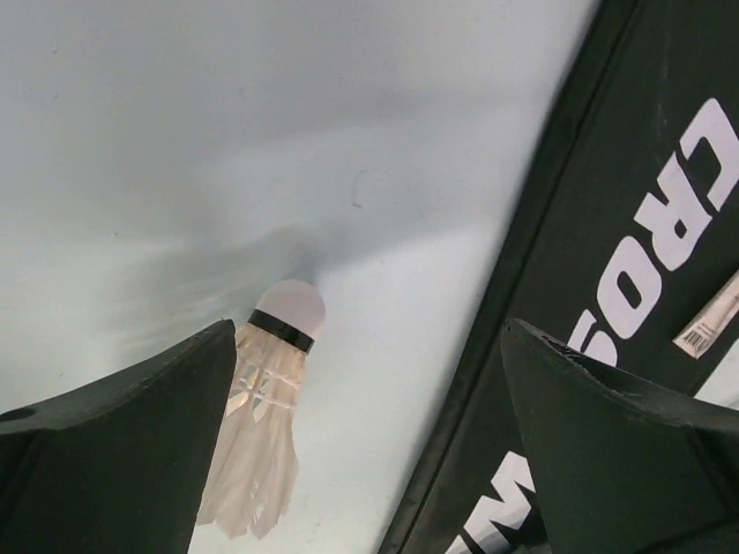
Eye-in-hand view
Which side of the white feather shuttlecock at (x=249, y=484) would I tap, right or left as seen in the image, to move it farther from the small white tag at (x=704, y=329)?
Options: right | left
Answer:
right
If the small white tag at (x=704, y=329) were pushed directly toward the centre of the photo, which way would it move in the image, right or left?
Options: left | right
Answer:
left
If the white feather shuttlecock at (x=249, y=484) and the small white tag at (x=704, y=329) swapped places, would the white feather shuttlecock at (x=249, y=484) end up closer to the camera than it is now?
Options: no | yes
Answer:
no
In top-left-origin pixel coordinates, is the y of the white feather shuttlecock at (x=249, y=484) minus the y of the small white tag at (x=704, y=329) negative or positive?
Options: positive | negative
Answer:
positive
Suppose we store range-from-camera for the small white tag at (x=704, y=329) and the white feather shuttlecock at (x=249, y=484). Which gets the maximum of the two ranges, the white feather shuttlecock at (x=249, y=484) or the small white tag at (x=704, y=329)?
Options: the white feather shuttlecock | the small white tag
Answer:
the small white tag
